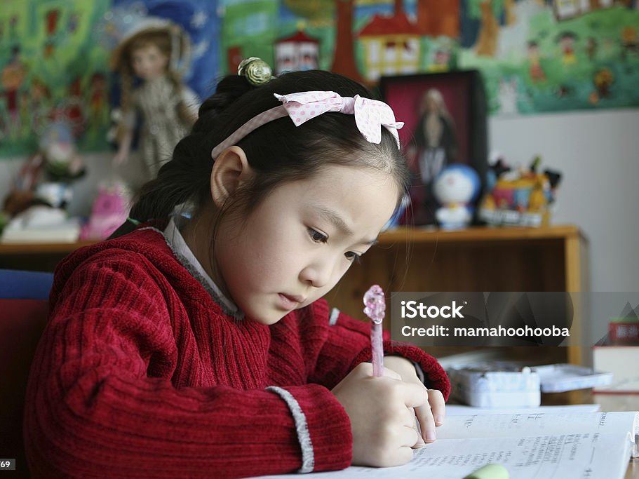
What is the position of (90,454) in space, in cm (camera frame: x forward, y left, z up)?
(51, 15, -14)

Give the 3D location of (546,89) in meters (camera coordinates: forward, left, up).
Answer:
(1.86, -0.56, 0.37)

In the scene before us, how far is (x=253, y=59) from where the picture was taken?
86 centimetres

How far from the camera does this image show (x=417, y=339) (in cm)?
98

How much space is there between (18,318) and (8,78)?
1.77m

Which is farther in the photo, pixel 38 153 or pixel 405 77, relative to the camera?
pixel 38 153

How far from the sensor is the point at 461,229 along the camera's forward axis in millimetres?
1644

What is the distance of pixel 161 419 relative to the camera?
0.52m

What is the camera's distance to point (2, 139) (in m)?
2.28

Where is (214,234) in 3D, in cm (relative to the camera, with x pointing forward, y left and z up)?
(76, 10, 0)

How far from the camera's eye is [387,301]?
97cm

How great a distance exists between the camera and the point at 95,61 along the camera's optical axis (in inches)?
87.2

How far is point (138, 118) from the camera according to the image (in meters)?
2.14

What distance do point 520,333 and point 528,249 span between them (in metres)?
0.72

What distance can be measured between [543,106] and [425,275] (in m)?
0.50

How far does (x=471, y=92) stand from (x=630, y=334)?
86 cm

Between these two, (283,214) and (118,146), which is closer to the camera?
(283,214)

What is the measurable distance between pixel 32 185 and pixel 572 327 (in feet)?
5.20

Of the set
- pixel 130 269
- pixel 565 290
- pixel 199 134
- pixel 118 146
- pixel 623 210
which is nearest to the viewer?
pixel 130 269

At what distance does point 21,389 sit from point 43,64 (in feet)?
5.85

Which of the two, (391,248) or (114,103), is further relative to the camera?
(114,103)

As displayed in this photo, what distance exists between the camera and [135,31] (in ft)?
6.90

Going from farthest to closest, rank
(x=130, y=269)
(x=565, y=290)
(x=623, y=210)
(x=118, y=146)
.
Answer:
1. (x=118, y=146)
2. (x=623, y=210)
3. (x=565, y=290)
4. (x=130, y=269)
